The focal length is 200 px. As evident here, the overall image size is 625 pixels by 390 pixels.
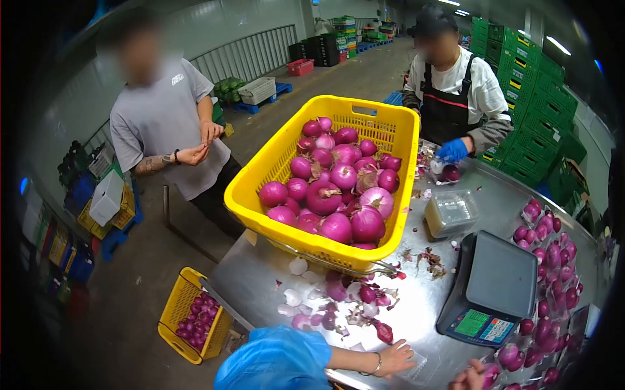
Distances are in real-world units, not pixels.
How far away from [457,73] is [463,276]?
30.81 inches

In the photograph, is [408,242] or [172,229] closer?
[408,242]

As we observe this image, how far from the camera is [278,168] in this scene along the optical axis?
65.8 cm

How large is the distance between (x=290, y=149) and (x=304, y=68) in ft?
16.30

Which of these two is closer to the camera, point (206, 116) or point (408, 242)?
point (408, 242)

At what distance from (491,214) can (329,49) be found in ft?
20.95

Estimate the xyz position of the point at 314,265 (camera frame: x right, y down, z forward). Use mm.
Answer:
(-17, 239, 625)

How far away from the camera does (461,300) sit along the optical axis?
1.315ft

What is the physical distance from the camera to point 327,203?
0.60 meters

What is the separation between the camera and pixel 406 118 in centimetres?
64.3

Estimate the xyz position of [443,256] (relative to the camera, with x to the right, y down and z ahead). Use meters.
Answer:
(0.439, 0.227, 0.585)

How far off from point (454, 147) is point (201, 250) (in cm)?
120.4

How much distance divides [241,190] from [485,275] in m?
0.75

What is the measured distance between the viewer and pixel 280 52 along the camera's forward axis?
199.46 inches

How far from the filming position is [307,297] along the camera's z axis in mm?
553

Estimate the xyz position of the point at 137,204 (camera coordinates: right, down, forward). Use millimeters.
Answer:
(-2489, 162, 1855)

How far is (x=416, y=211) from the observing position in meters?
0.72

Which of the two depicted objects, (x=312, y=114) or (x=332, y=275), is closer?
(x=332, y=275)

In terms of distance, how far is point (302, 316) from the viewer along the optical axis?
51.8cm

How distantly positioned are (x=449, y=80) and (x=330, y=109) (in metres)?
0.56

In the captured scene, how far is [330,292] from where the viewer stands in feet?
1.81
